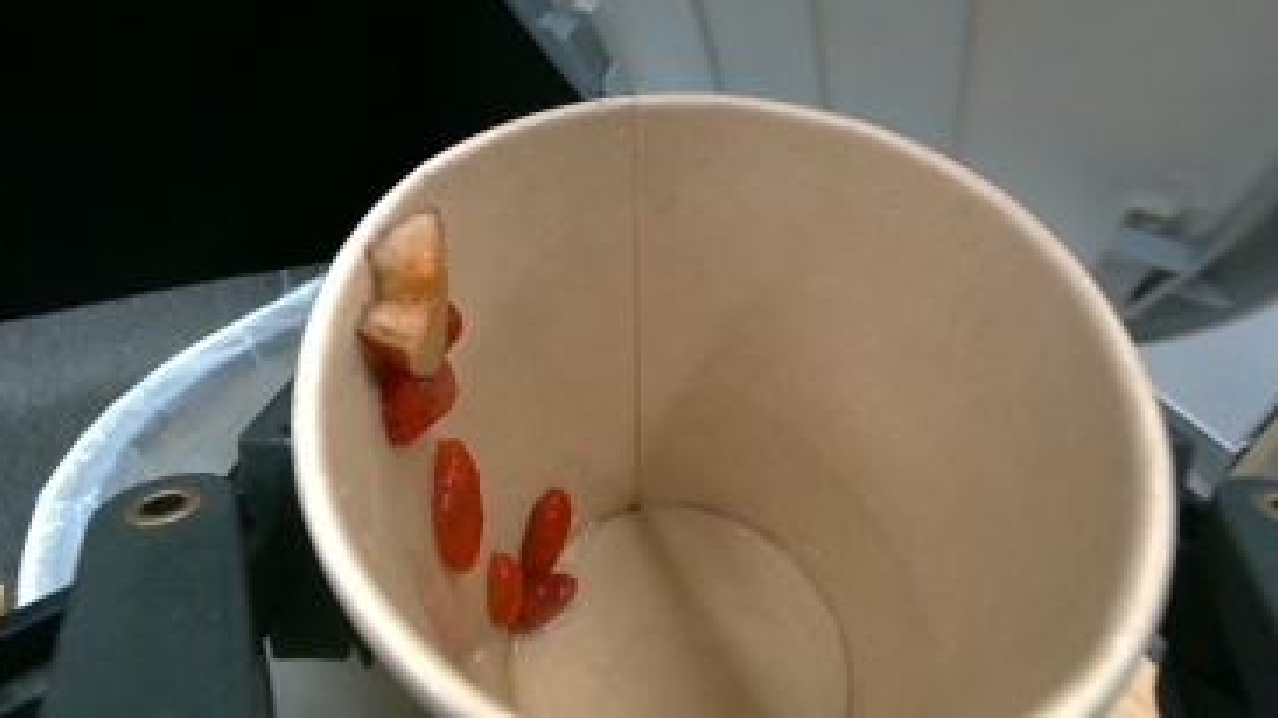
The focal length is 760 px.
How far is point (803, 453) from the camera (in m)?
0.142
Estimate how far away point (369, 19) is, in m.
0.740
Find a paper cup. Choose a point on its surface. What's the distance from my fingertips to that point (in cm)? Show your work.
Where the fingertips would meet: pixel (663, 355), depth ~ 11.2 cm
Paper cup: pixel (740, 404), depth ~ 14.7 cm
Forward = object depth - fingertip depth = 14.7 - 11.2 = 3.5 cm
Right of the fingertips ~ 1.8 cm
Down from the fingertips ~ 1.2 cm
Distance = sqrt(forward**2 + right**2 + down**2) = sqrt(3.5**2 + 1.8**2 + 1.2**2) = 4.1 cm
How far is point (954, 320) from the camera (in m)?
0.094
